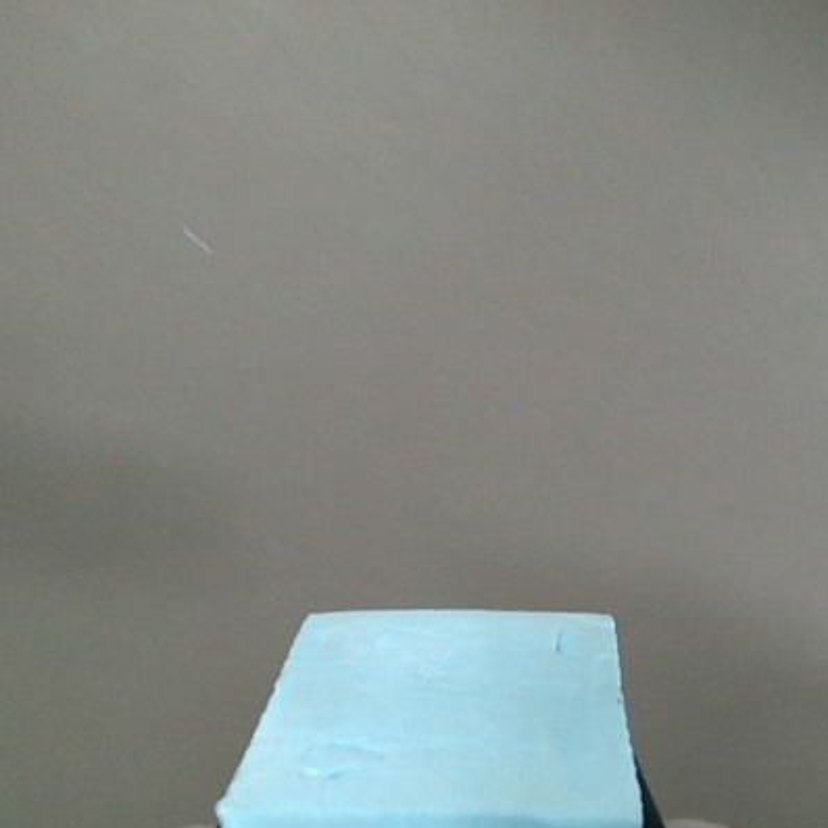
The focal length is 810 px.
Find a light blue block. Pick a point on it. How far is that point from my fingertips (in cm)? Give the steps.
Where the fingertips would meet: at (456, 815), depth ≈ 16.4 cm
Light blue block: at (428, 812), depth ≈ 10.7 cm
Ahead = object depth - fingertip depth = 10.7 - 16.4 = -5.7 cm
Right of the fingertips ≈ 0.0 cm
Down from the fingertips ≈ -2.2 cm
Distance = sqrt(ahead^2 + right^2 + down^2) = sqrt((-5.7)^2 + 0.0^2 + (-2.2)^2) = 6.1 cm
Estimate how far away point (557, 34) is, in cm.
37.7
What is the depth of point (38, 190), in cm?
39.1
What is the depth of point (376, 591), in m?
0.449
